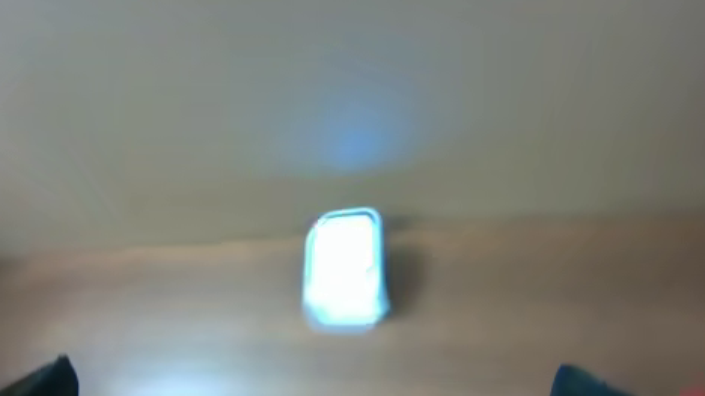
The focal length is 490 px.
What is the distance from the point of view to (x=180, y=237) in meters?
0.818

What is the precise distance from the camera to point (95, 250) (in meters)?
0.884

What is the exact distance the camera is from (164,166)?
0.691 meters

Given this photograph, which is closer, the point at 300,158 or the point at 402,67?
the point at 402,67

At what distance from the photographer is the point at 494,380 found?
54.6 cm

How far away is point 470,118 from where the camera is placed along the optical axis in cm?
57.4

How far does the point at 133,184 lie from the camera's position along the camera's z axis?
2.383ft

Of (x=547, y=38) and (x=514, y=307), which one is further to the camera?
(x=514, y=307)

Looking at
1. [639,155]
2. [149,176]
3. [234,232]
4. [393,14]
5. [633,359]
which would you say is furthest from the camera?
[234,232]

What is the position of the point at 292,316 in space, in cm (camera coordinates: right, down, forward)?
(-8.4, 16.6, 67.2)

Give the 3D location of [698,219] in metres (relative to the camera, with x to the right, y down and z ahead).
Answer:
(0.414, 0.026, 0.618)

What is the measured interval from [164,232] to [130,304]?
0.431 ft

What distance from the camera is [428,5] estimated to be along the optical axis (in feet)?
1.567

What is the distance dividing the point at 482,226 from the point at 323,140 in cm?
25.5

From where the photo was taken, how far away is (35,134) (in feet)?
2.181

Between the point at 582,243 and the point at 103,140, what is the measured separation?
654 millimetres

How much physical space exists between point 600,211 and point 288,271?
1.424 feet

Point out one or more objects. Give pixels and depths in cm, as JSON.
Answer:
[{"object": "scanner", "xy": [348, 265], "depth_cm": 61.8}]
